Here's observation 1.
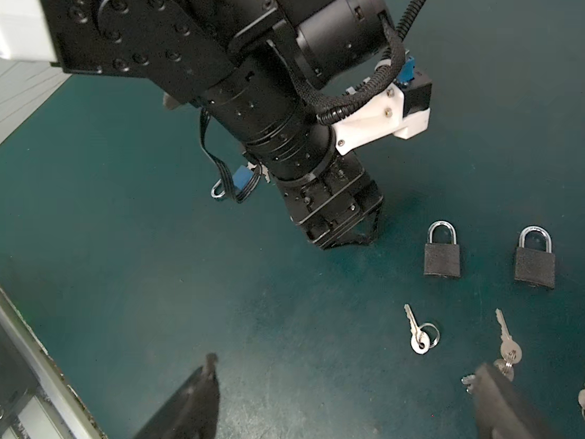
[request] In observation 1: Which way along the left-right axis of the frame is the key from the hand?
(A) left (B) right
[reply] (B) right
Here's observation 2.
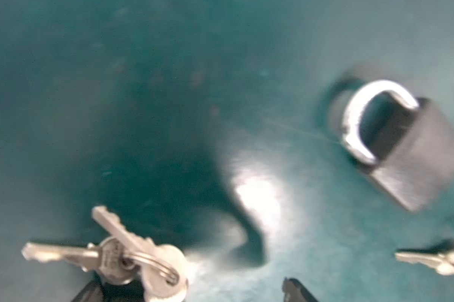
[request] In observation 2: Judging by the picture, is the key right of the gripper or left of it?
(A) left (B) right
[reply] (A) left
